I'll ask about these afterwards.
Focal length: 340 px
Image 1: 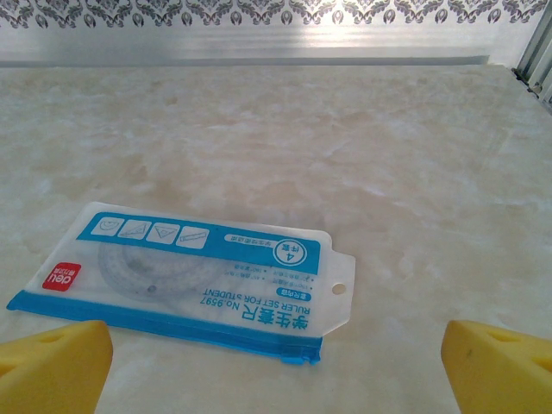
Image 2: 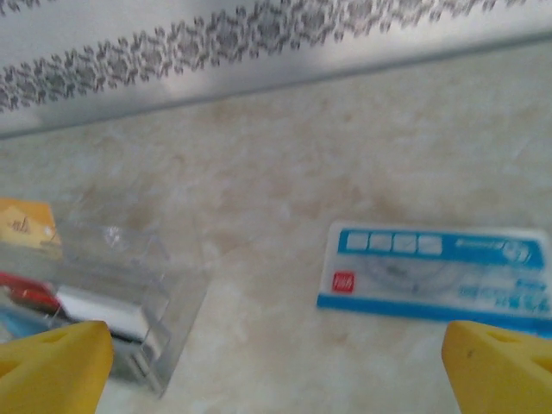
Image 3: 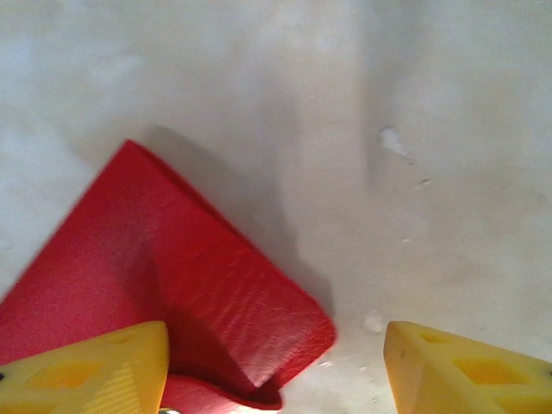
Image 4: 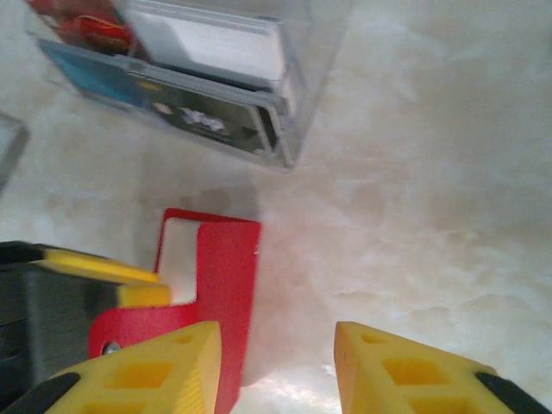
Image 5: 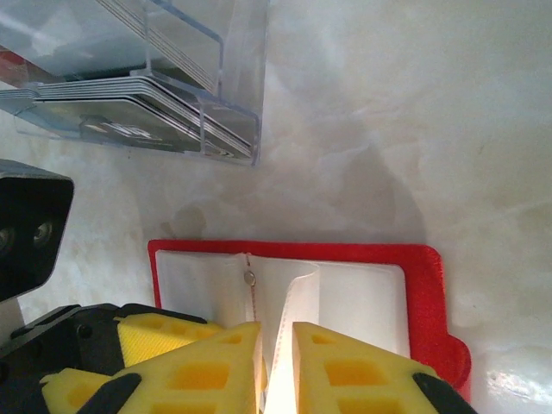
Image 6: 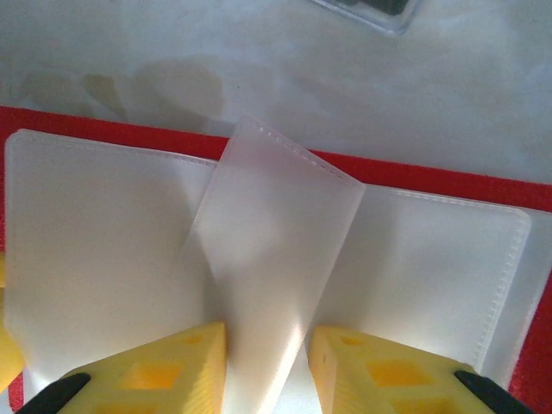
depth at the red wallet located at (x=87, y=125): 9.1 centimetres.
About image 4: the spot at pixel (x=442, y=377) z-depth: 6.4 centimetres.
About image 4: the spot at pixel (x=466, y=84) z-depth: 18.0 centimetres.
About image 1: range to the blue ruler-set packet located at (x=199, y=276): 19.9 centimetres.
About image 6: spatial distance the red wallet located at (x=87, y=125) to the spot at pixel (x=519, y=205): 11.2 centimetres.
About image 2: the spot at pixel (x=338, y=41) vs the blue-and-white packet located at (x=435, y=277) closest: The blue-and-white packet located at (x=435, y=277).
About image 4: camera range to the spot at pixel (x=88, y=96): 26.1 centimetres.
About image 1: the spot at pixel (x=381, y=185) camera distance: 25.6 centimetres.
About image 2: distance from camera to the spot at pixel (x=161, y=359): 27.2 centimetres.
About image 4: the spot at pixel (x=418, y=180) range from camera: 18.5 centimetres.
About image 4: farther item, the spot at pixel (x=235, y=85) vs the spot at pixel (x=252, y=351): The spot at pixel (x=252, y=351).
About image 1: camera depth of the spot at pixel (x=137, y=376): 16.6 centimetres.
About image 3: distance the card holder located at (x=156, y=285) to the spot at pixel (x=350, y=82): 7.9 centimetres.
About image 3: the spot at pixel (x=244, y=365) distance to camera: 10.1 centimetres.
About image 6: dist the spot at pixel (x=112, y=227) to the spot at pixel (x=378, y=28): 8.3 centimetres.
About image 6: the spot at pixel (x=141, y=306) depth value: 9.4 centimetres.
